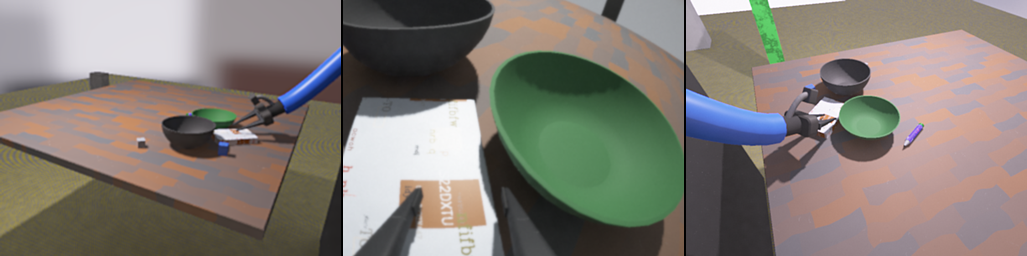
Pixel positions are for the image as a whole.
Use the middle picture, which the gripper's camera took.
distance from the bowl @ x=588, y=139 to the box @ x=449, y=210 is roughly 6 inches
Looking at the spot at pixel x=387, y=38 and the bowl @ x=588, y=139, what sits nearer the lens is the spot at pixel x=387, y=38.
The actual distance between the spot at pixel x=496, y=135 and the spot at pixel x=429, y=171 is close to 3 inches.
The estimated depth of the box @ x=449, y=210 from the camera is 4 inches.
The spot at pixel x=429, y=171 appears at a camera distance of 5 inches.
